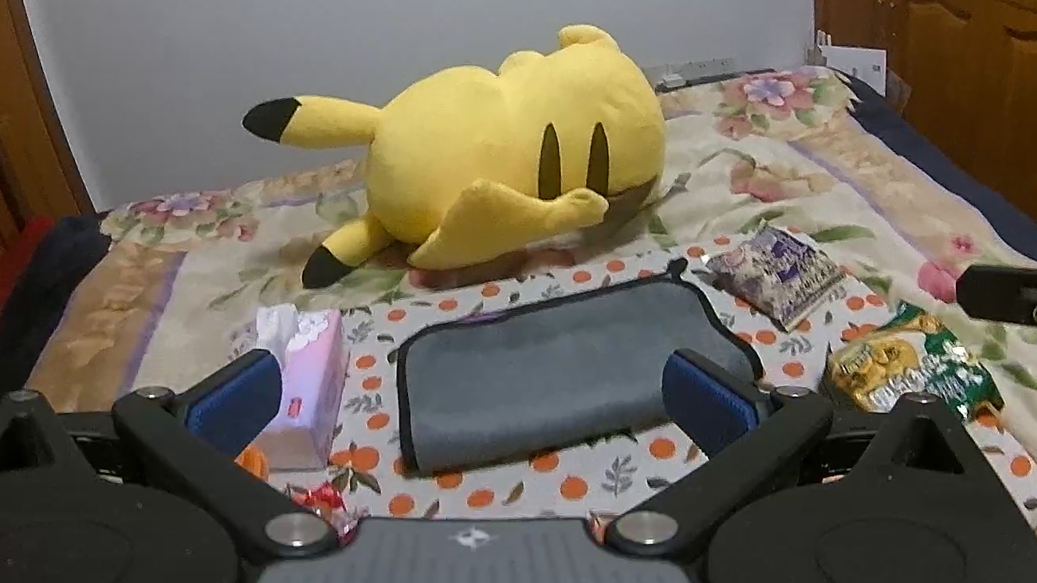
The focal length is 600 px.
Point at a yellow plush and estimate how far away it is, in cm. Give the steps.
Location: (485, 163)
Endpoints: (441, 71), (488, 260)
Size in pixels = sqrt((488 - 441)^2 + (260 - 71)^2) = 195 px
True size ≈ 24.3 cm
Depth = focal length * true size / size in pixels = 600 * 24.3 / 195 = 74.8 cm
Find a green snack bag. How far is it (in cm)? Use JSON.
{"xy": [910, 354], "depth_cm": 39.3}
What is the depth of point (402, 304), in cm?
65.5
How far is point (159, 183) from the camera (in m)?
1.777
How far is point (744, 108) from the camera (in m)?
1.002
